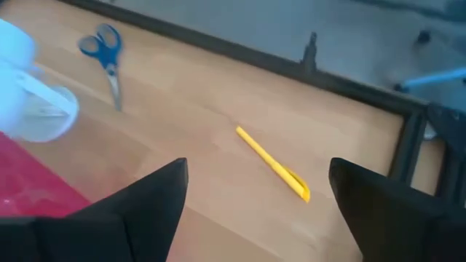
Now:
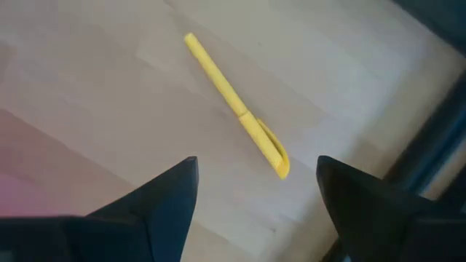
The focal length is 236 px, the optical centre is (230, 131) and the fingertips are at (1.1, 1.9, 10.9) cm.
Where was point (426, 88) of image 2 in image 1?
[383, 136]
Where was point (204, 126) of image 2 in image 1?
[250, 176]
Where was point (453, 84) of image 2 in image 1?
[399, 130]
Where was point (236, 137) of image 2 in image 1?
[271, 180]
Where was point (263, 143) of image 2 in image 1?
[289, 180]
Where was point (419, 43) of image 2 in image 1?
[366, 114]
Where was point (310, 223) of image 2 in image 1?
[338, 238]
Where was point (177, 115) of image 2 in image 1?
[234, 171]
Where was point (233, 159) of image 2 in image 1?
[271, 194]
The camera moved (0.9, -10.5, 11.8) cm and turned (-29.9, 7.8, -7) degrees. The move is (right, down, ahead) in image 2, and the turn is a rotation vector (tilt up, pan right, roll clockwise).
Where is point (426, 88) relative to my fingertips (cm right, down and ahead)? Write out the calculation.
In image 1: (383, 136)
Lens distortion: small
Corrected for the turn = (383, 136) rotated by (29.9, -7.8, 7) degrees = (360, 26)
Disparity in x = 360 - 426 = -66 px
Pixels from centre = 360 - 230 = 130 px
Depth = (focal length * move right - pixels from centre * move ahead) / disparity = (236 * 0.9 - 130 * 11.8) / (-66) = (212.4 - 1534) / (-66) = -1321.6 / (-66) = 20.0 cm
Right of the camera ≈ 16.8 cm
Down from the camera ≈ -3.7 cm
From the fingertips = (right, down, depth) - fingertips = (16.8, -3.7, 20.0) - (1.1, 1.9, 10.9) = (15.7, -5.6, 9.1) cm
Between the fingers? no
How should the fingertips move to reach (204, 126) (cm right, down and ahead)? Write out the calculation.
In image 1: (250, 176)
Lens distortion: small
Corrected for the turn = (250, 176) rotated by (29.9, -7.8, 7) degrees = (219, 50)
Disparity in y = 50 - 126 = -76 px
Pixels from centre = 50 - 131 = -81 px
Depth = (focal length * move down - pixels from centre * move ahead) / disparity = (236 * (-10.5) - (-81) * 11.8) / (-76) = (-2478 - (-955.8)) / (-76) = -1522.2 / (-76) = 20.0 cm
Right of the camera = (x - centre x) * depth / focal length = (204 - 230) * 20.0 / 236 = -2.2 cm
Down from the camera = (y - centre y) * depth / focal length = (126 - 131) * 20.0 / 236 = -0.4 cm
From the fingertips = (right, down, depth) - fingertips = (-2.2, -0.4, 20.0) - (1.1, 1.9, 10.9) = (-3.3, -2.3, 9.1) cm
Between the fingers? no
